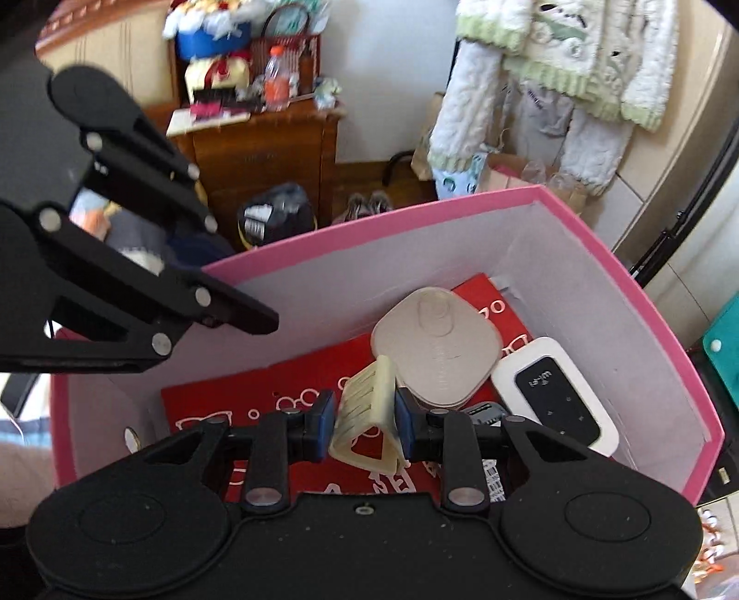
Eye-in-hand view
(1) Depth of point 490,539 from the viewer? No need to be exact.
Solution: 5 cm
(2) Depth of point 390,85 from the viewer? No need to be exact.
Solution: 107 cm
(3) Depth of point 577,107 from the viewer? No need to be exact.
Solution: 68 cm
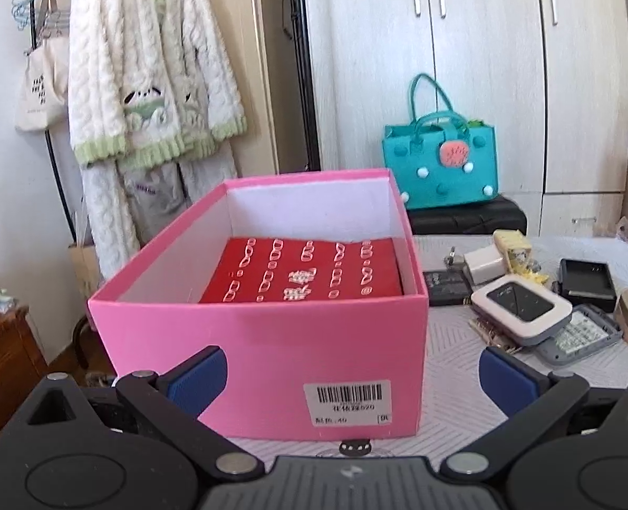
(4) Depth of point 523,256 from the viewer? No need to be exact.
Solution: 37 cm
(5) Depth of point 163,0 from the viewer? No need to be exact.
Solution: 87 cm
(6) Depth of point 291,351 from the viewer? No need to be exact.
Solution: 20 cm
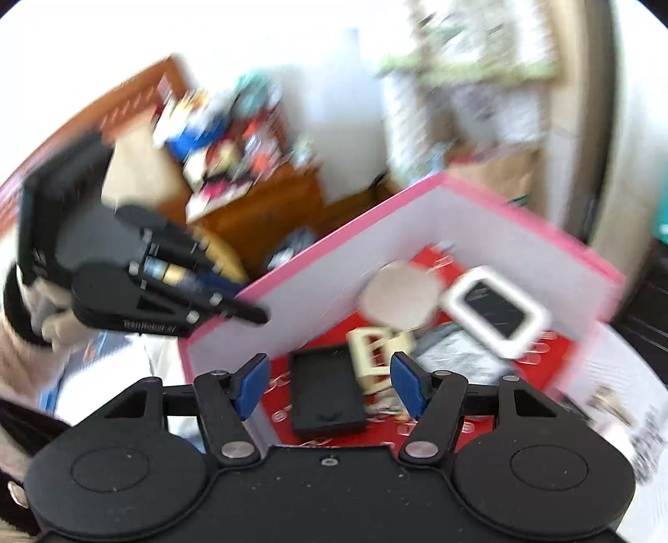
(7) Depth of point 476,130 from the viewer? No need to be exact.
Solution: 113 cm
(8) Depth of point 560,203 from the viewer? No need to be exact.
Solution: 92 cm
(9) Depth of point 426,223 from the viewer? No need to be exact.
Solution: 34 cm
